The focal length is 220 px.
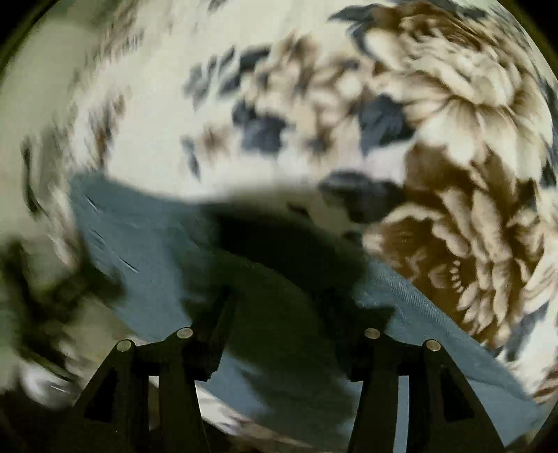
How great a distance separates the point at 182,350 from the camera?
65 millimetres

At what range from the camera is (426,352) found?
5.7cm

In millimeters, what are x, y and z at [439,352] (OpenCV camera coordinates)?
(62, 44, 55)

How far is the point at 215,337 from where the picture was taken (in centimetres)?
7.7

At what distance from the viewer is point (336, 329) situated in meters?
0.08

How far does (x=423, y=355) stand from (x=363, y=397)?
32 mm

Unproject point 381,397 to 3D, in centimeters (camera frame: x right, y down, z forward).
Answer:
(3.0, 4.6, 4.3)

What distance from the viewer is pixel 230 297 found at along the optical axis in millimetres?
107

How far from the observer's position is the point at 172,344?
67 mm

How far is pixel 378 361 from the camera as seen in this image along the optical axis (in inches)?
2.26

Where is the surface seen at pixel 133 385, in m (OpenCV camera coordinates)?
(-0.047, 0.048, 0.044)

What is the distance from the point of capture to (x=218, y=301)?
108 millimetres

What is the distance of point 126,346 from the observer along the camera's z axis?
0.06 metres
